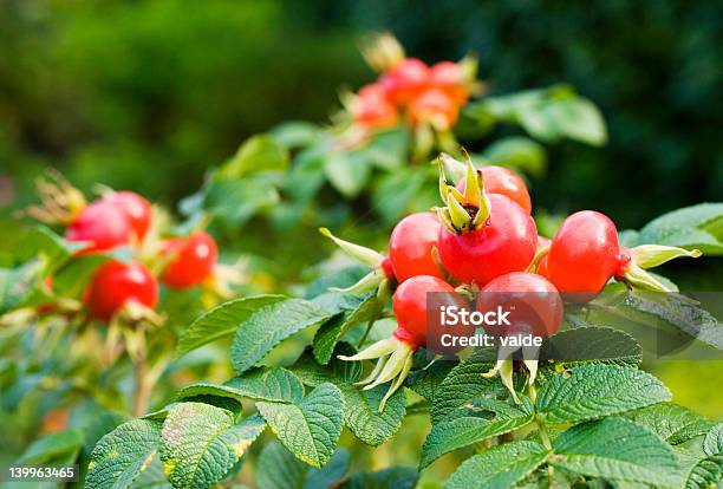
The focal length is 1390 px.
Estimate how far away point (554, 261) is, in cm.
35.3
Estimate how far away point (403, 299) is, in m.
0.350
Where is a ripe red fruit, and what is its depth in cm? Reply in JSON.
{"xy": [490, 245], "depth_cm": 34.4}
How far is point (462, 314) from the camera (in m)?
0.346
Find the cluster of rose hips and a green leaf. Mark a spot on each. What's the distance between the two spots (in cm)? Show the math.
Cluster of rose hips: at (494, 265), depth ≈ 34.6 cm
Green leaf: at (597, 392), depth ≈ 32.5 cm
Difference in the image plane ≈ 3.7 cm
Depth difference = 34.6 - 32.5 = 2.1 cm
Total distance = √(difference in the image plane² + depth difference²) = √(3.7² + 2.1²) = 4.3 cm
